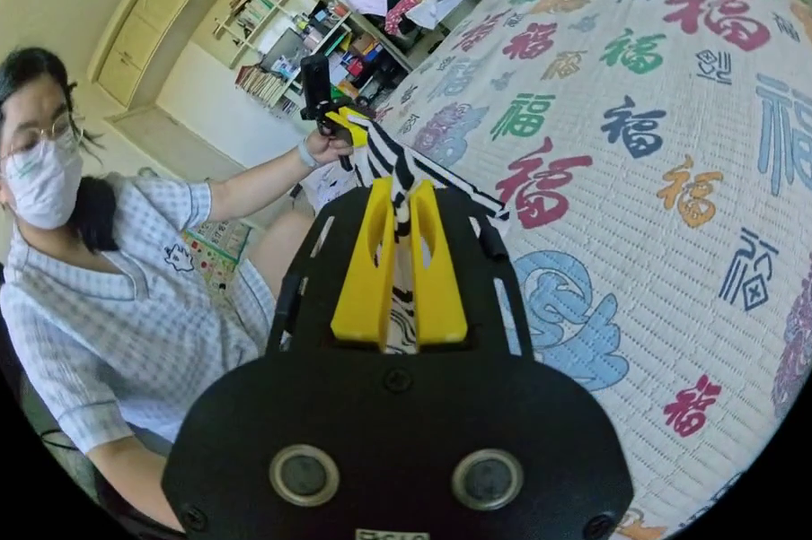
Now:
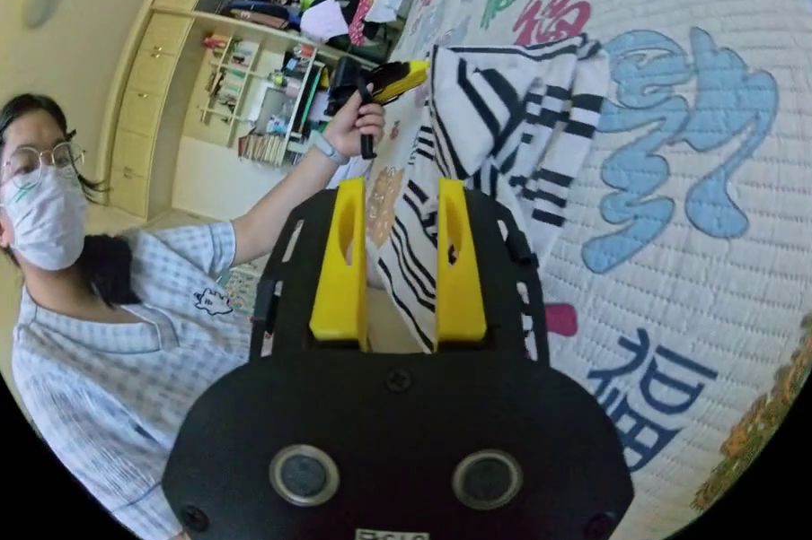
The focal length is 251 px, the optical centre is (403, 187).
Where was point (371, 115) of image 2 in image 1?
moved
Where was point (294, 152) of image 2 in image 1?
[288, 100]
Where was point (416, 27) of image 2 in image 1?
[444, 65]
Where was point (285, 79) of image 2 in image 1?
[308, 27]
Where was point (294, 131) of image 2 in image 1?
[296, 80]
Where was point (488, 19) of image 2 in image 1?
[499, 130]
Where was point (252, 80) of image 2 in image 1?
[277, 14]
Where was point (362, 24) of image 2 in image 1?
[401, 17]
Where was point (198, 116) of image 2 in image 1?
[213, 28]
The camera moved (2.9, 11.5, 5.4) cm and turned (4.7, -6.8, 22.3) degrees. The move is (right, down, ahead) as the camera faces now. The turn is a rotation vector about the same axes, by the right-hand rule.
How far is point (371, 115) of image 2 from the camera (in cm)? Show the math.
Match in image 1: it moved, so can't triangulate
Depth ≈ 37.6 cm
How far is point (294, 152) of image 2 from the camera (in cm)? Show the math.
Match in image 1: (288, 100)
Lens distortion: too large to triangulate
Depth ≈ 214.5 cm
